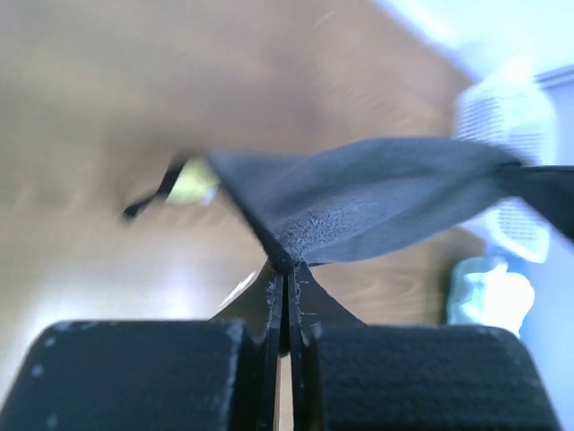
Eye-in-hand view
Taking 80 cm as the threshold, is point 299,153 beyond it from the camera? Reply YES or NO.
NO
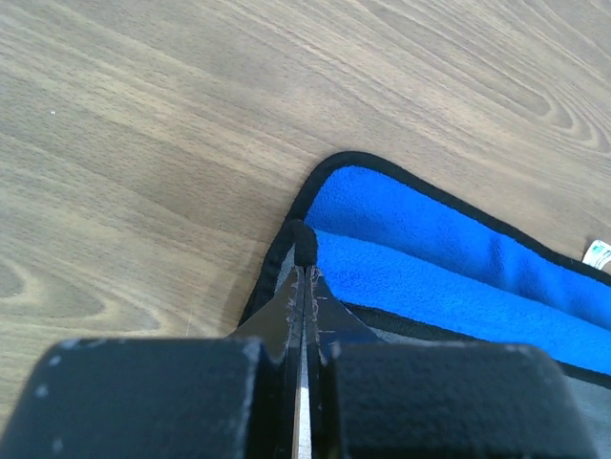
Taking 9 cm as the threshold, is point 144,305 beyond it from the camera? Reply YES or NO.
YES
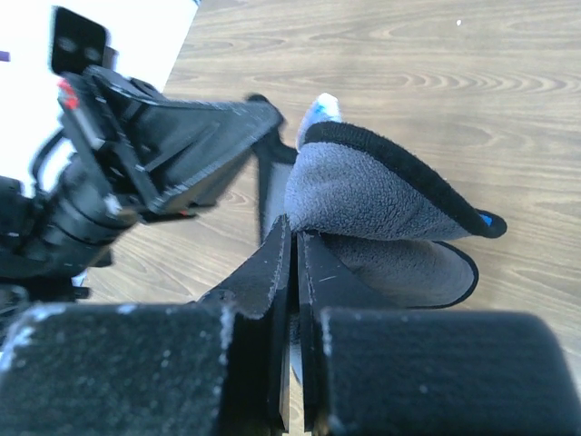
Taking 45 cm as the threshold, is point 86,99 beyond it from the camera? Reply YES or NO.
NO
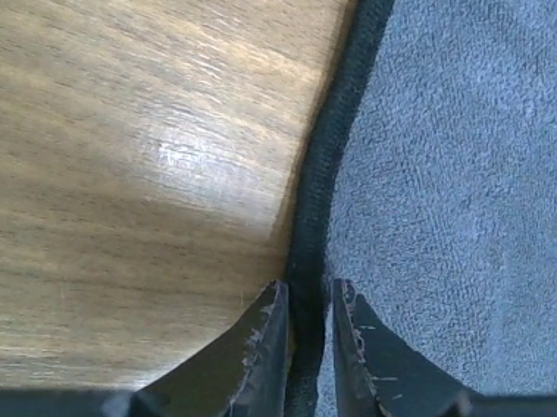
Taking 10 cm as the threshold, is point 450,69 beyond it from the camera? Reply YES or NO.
YES
